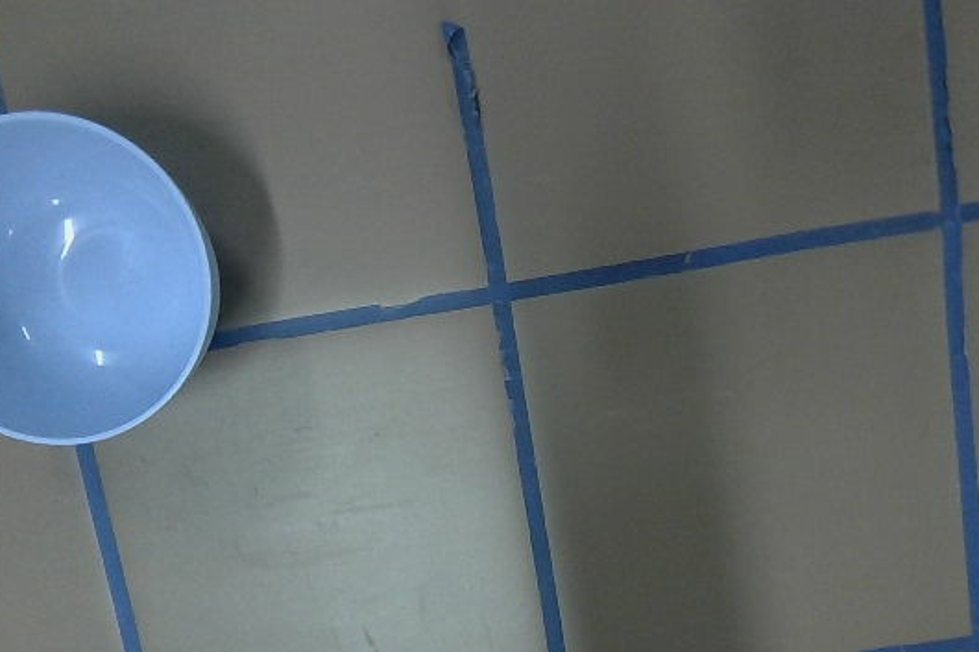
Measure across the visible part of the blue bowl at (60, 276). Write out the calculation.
Physical size ~ 14.8 cm
Edge pixels: (58, 115), (58, 444)
Apparent size = 444 - 115 = 329 px
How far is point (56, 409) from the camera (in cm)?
42.2
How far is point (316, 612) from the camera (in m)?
0.49
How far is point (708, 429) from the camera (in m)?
0.47
